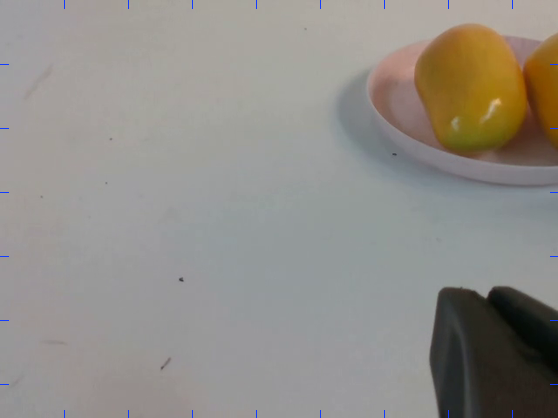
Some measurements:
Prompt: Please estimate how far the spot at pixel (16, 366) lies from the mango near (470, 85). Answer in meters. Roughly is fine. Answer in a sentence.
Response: The direct distance between the spot at pixel (16, 366) and the mango near (470, 85) works out to 0.29 m.

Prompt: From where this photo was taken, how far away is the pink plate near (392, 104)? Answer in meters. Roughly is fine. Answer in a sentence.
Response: The photo places the pink plate near (392, 104) at a depth of 0.40 m.

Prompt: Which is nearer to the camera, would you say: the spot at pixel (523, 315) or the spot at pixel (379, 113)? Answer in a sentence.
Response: In this photo, of the spot at pixel (523, 315) and the spot at pixel (379, 113), the one closer to the camera is the spot at pixel (523, 315).

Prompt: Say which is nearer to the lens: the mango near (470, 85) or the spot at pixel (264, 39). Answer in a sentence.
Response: In the depth comparison of the mango near (470, 85) and the spot at pixel (264, 39), the closer one is the mango near (470, 85).

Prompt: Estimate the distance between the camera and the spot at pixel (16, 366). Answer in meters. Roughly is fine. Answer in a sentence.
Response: From the lens, the spot at pixel (16, 366) is about 0.25 m away.

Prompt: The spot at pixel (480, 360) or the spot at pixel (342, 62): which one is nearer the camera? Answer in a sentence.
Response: Looking at the spot at pixel (480, 360) and the spot at pixel (342, 62), what sits nearer the lens is the spot at pixel (480, 360).

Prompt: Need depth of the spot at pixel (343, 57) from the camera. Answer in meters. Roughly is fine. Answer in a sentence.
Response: The camera sees the spot at pixel (343, 57) at a depth of 0.48 m.

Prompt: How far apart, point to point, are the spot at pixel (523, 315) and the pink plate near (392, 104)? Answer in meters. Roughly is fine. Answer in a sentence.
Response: The direct distance between the spot at pixel (523, 315) and the pink plate near (392, 104) works out to 0.33 m.

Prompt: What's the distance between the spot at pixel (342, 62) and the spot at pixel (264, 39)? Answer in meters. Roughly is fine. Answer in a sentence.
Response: The straight-line distance between the spot at pixel (342, 62) and the spot at pixel (264, 39) is 0.09 m.

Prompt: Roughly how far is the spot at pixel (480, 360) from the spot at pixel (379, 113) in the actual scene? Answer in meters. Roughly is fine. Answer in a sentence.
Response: The real-world distance between the spot at pixel (480, 360) and the spot at pixel (379, 113) is approximately 0.30 m.

